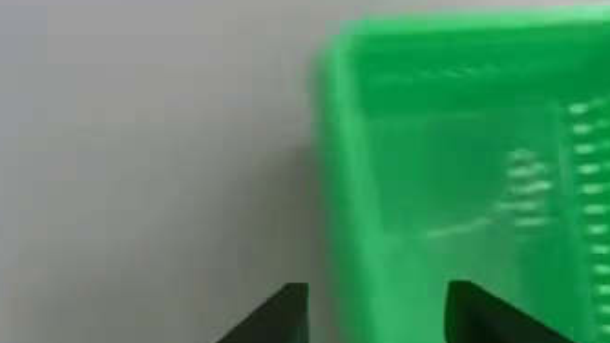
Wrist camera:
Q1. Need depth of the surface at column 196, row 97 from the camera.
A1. 19.3 centimetres

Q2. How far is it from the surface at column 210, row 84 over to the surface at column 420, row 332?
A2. 10.7 centimetres

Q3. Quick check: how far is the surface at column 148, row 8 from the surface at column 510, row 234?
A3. 14.2 centimetres

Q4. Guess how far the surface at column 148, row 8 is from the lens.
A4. 19.3 centimetres

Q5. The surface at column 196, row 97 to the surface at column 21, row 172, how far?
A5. 5.6 centimetres

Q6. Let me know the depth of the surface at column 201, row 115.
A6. 19.2 centimetres

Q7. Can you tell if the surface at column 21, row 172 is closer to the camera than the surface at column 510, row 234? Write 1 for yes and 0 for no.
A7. 1

